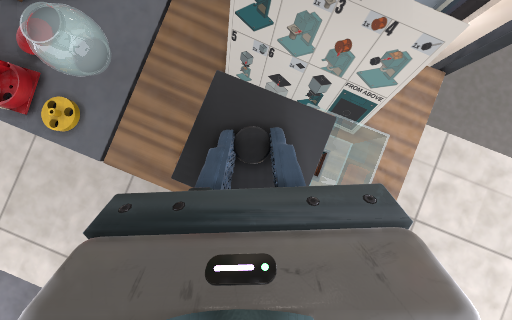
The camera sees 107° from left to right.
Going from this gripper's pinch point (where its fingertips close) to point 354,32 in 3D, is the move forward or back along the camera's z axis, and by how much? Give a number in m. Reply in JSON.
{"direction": "forward", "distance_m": 0.212}

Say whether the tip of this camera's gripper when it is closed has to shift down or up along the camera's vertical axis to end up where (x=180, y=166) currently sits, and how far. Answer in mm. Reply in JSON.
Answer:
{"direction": "down", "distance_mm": 24}

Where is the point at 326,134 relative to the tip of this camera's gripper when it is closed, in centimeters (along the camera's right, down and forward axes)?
(6.7, -0.5, 1.0)

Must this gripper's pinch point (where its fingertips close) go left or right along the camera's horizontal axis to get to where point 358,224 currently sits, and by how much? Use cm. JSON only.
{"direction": "right", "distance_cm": 3.6}

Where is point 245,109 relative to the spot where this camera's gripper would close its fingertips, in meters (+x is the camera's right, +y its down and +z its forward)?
(-0.007, -0.029, 0.013)

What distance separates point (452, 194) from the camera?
4.491ft

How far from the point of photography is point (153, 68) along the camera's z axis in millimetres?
587

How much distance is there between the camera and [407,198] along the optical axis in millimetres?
1372

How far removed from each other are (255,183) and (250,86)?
3.51 inches

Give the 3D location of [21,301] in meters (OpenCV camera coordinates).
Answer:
(-1.701, 1.026, 1.389)

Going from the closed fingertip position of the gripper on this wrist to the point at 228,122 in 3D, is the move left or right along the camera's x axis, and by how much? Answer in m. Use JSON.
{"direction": "left", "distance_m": 0.022}

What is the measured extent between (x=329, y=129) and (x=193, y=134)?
12.4 centimetres

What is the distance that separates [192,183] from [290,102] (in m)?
0.116

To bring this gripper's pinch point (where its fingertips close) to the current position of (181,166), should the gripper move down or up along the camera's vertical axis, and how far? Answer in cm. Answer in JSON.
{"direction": "down", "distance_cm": 2.4}

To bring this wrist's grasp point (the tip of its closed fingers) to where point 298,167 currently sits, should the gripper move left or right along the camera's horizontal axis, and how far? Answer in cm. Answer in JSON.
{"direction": "right", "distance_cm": 2.7}

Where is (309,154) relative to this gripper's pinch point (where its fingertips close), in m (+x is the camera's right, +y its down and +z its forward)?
(0.051, 0.013, 0.010)

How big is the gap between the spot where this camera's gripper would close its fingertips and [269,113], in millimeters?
32

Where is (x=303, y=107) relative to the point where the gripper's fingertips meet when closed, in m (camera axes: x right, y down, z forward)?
(0.046, -0.030, 0.012)

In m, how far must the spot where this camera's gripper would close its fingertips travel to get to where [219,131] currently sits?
0.034

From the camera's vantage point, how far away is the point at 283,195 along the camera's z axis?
7.4 centimetres
